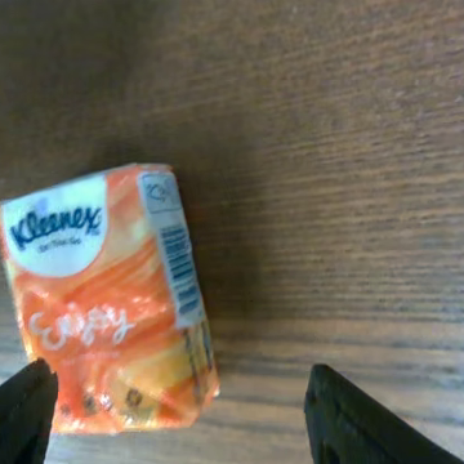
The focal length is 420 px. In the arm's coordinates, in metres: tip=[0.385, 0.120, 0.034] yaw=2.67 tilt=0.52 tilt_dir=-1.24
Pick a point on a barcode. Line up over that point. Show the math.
Barcode: pixel (179, 263)
Going straight down, the gripper lands at: (214, 346)
Gap right in the picture ~ -0.009 m
Gap up in the picture ~ 0.024 m
Picture right, in the arm's axes = (cos(yaw), sin(yaw)) = (cos(2.67), sin(2.67)) = (-0.891, 0.454)
Picture up, in the arm's axes = (-sin(yaw), cos(yaw)) = (-0.454, -0.891)
Move = gap right * picture right + gap up * picture up = -0.009 * (-0.891, 0.454) + 0.024 * (-0.454, -0.891) = (-0.003, -0.025) m
Goal = tip + move = (0.385, 0.120) + (-0.003, -0.025) = (0.382, 0.095) m
Length of the move = sqrt((-0.003)**2 + (-0.025)**2) = 0.025 m
Lined up already (within 0.02 m)? 0.025 >= 0.02, so no
